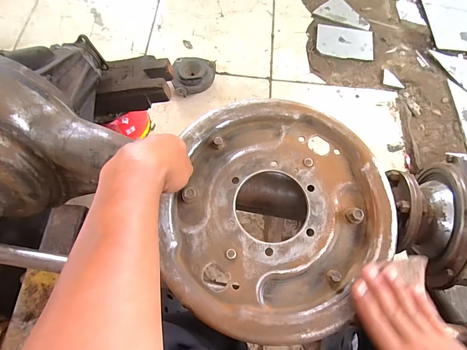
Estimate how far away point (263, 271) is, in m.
0.34
